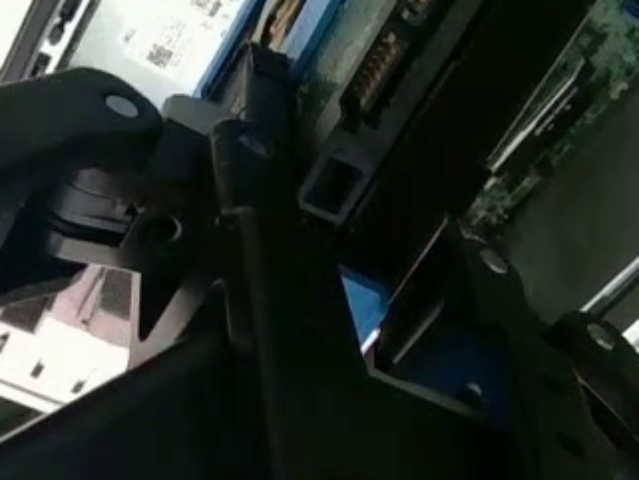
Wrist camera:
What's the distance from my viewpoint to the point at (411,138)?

121 millimetres.

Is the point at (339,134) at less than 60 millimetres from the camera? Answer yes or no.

No.

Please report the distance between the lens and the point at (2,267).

99 millimetres.

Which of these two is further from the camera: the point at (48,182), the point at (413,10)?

The point at (413,10).

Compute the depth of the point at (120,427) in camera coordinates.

70 millimetres.

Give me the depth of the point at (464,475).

86 millimetres.

